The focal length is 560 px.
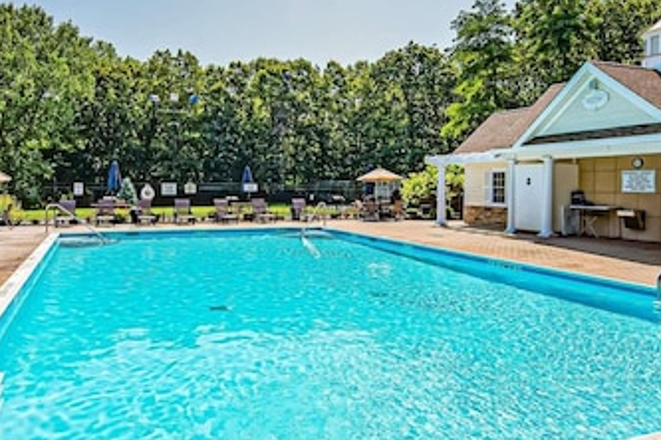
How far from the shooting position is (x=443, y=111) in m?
33.8

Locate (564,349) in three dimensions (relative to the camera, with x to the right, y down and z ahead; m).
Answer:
(2.57, 1.43, 6.72)

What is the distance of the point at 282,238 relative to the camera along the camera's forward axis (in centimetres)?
1706

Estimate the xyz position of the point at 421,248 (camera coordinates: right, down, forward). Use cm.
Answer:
(201, 63, 1320)

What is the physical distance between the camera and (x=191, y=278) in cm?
1077

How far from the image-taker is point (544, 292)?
9.65m

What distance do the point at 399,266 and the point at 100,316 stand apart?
6.66 metres

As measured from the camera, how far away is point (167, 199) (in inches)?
1081

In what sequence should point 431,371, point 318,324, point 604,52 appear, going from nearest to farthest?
point 431,371, point 318,324, point 604,52

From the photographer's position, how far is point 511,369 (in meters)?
6.01

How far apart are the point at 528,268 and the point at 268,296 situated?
183 inches

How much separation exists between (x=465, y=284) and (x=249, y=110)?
70.0 feet

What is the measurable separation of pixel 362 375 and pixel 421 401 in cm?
76

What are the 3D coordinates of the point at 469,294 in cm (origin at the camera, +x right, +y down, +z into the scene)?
(221, 119, 959)

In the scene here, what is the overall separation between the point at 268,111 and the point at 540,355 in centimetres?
2536

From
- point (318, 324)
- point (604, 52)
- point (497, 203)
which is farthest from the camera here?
point (604, 52)

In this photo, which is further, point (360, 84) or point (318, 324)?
point (360, 84)

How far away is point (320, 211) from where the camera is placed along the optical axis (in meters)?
23.7

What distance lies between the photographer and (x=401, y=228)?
58.4ft

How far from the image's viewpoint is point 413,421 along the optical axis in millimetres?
4766

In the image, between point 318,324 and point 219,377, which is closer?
point 219,377

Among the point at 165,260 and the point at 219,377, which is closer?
the point at 219,377

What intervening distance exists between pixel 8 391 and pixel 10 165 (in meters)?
23.4
